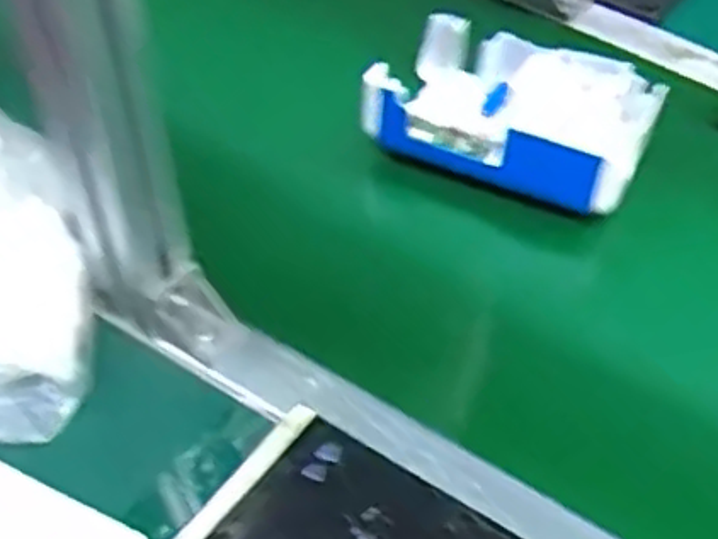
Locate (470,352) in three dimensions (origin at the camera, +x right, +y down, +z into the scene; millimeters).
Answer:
(102, 76, 881)

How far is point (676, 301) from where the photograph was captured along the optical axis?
2.700 ft

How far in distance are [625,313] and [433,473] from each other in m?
0.360

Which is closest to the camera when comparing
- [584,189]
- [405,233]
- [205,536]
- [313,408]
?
[205,536]

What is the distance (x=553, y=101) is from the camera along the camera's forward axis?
2.247 ft

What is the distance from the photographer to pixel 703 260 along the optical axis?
0.807 metres

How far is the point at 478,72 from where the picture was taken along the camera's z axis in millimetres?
755

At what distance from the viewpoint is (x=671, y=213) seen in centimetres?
77.7

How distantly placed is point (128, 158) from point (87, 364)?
0.120 m

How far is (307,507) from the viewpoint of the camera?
52.0 cm

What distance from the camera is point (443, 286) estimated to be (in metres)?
0.845

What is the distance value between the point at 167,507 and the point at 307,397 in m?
0.099

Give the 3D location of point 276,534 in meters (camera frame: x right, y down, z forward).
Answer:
(-0.043, 0.140, 0.510)

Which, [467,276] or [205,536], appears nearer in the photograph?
[205,536]

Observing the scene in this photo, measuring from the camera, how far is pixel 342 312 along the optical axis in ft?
2.782

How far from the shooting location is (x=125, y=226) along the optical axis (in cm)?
58.3

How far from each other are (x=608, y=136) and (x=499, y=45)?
0.431 feet

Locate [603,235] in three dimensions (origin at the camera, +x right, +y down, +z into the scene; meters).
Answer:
(0.200, -0.028, 0.796)

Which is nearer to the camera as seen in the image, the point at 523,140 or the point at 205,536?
the point at 205,536

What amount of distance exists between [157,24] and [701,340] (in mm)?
693

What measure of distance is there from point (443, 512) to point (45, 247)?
270 millimetres

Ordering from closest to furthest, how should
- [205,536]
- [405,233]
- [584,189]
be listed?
[205,536] < [584,189] < [405,233]

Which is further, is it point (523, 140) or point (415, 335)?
point (415, 335)
